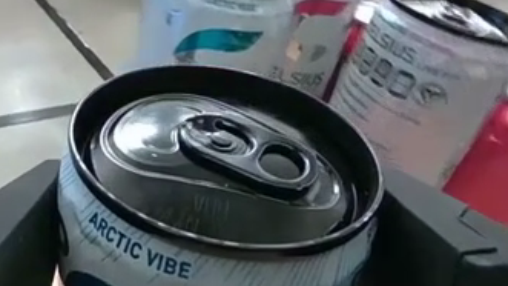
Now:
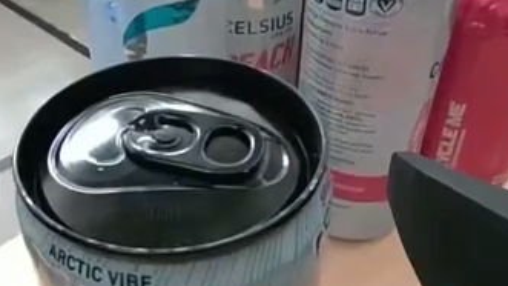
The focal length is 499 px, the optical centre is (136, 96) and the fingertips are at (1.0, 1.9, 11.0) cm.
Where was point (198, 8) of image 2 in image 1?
[257, 43]
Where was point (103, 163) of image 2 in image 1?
[156, 150]
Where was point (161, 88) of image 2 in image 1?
[221, 98]
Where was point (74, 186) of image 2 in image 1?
[124, 164]
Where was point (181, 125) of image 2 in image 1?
[238, 134]
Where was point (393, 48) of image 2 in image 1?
[420, 138]
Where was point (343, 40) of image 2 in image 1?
[373, 115]
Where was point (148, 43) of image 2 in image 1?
[195, 60]
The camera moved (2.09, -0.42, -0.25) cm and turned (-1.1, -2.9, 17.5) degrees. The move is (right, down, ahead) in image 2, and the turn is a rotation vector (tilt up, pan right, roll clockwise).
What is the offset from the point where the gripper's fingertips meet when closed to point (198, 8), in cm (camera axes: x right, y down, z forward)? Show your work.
Same point in image 1: (257, 43)
Lens distortion: small
With the camera's turn undone = (257, 43) rotated by (1.1, 2.9, -17.5) degrees = (261, -6)
Parallax in x = 261 − 198 = 63 px
Pixels from centre = 261 − 136 = 125 px
Depth = (focal length × move right − pixels from centre × move ahead) / parallax = (499 × 2.09 − 125 × (-0.25)) / 63 = (1042.91 − (-31.25)) / 63 = 1074.16 / 63 = 17.1 cm
Right of the camera = (x − centre x) × depth / focal length = (198 − 136) × 17.1 / 499 = 2.1 cm
Down from the camera = (y − centre y) × depth / focal length = (8 − 96) × 17.1 / 499 = -3.0 cm
Offset = (right, down, depth) − fingertips = (2.1, -3.0, 17.1) − (1.0, 1.9, 11.0) = (1.1, -4.9, 6.1) cm
If I closed now, would that point be between the fingertips? no
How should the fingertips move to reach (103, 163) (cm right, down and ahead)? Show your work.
Same point in image 1: (156, 150)
Lens distortion: small
With the camera's turn undone = (156, 150) rotated by (1.1, 2.9, -17.5) degrees = (195, 128)
Parallax in x = 195 − 103 = 92 px
Pixels from centre = 195 − 136 = 59 px
Depth = (focal length × move right − pixels from centre × move ahead) / parallax = (499 × 2.09 − 59 × (-0.25)) / 92 = (1042.91 − (-14.75)) / 92 = 1057.66 / 92 = 11.5 cm
Right of the camera = (x − centre x) × depth / focal length = (103 − 136) × 11.5 / 499 = -0.8 cm
Down from the camera = (y − centre y) × depth / focal length = (163 − 96) × 11.5 / 499 = 1.5 cm
Offset = (right, down, depth) − fingertips = (-0.8, 1.5, 11.5) − (1.0, 1.9, 11.0) = (-1.8, -0.4, 0.5) cm
If I closed now, would that point be between the fingertips? maybe
